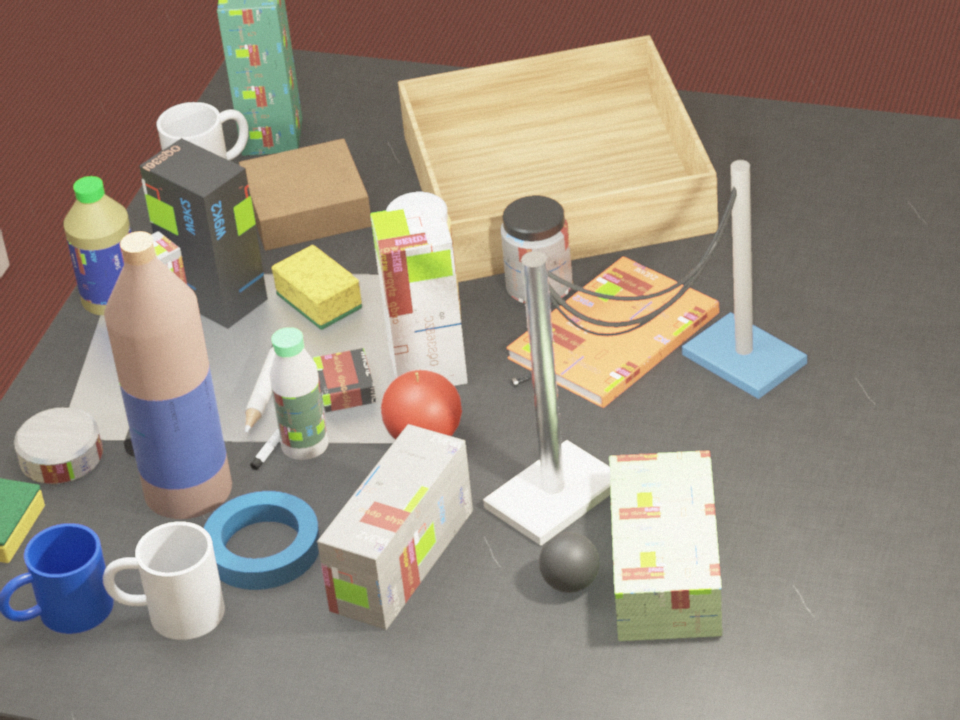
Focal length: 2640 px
Estimate the true distance between the book at <625, 354> and the bin at <561, 148>.
=> 0.39 meters.
How far does the box at <419, 291> sit from the ball at <568, 562>?
=> 0.35 meters.
How far does the bin at <561, 148> lie from the point of view of this shot?
=> 3.02 meters.
What's the camera depth reading for the book at <625, 354>?
=> 2.71 meters.
depth of point <729, 169>
=> 2.97 meters.
How far is point <698, 319> located from point <473, 54>?
=> 1.93 meters.
How far into the scene is the ball at <568, 562>, counting from the camera?
=> 2.44 meters.
